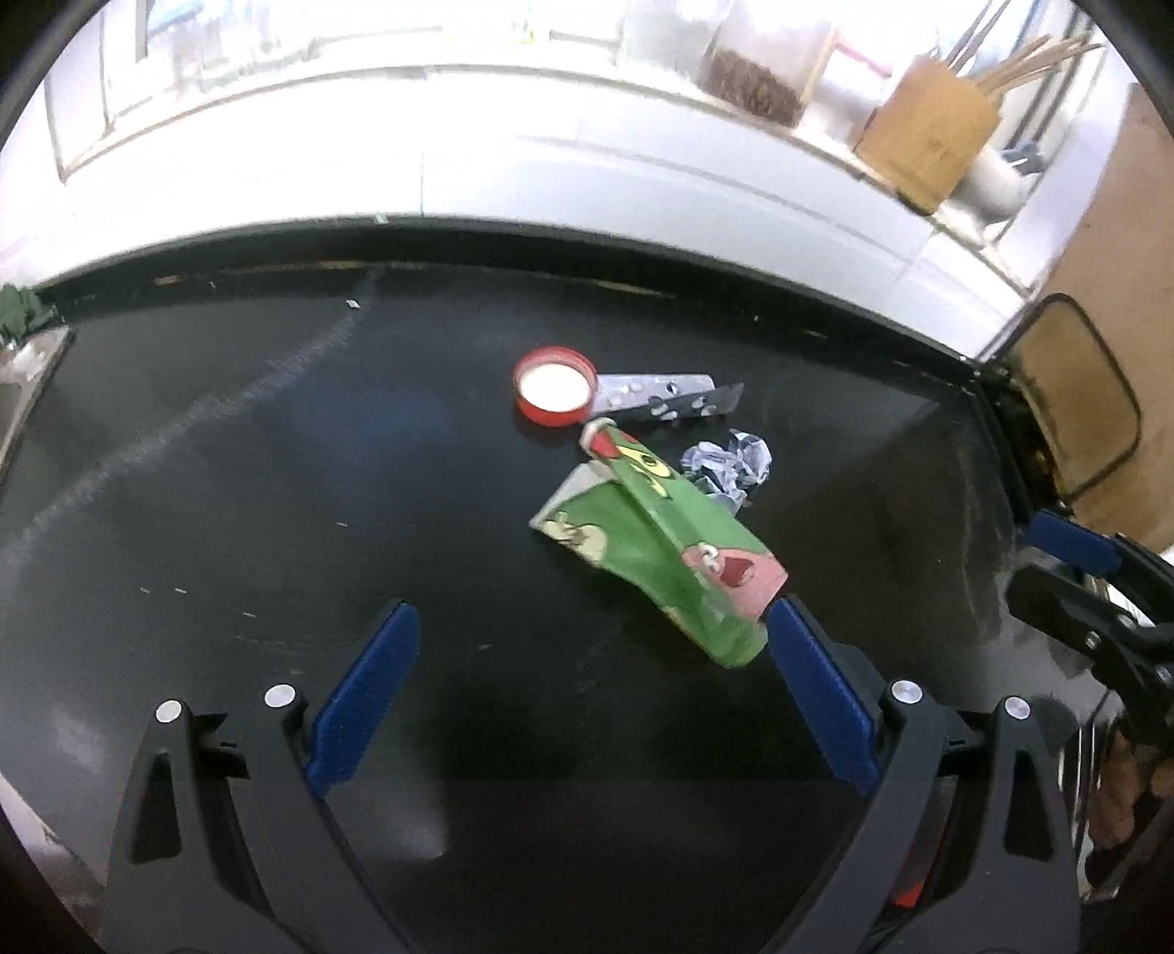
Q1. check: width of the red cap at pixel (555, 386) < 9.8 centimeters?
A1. yes

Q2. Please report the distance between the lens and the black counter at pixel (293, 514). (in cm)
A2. 21.3 centimeters or so.

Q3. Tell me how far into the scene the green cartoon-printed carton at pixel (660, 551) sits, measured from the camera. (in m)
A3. 0.209 meters.

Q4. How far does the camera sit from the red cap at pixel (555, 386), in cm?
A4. About 27.4 centimeters from the camera.

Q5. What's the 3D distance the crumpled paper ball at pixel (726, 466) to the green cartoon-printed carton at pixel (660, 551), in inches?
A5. My estimate is 3.0 inches.

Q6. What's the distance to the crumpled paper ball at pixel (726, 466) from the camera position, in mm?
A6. 253 millimeters, roughly.

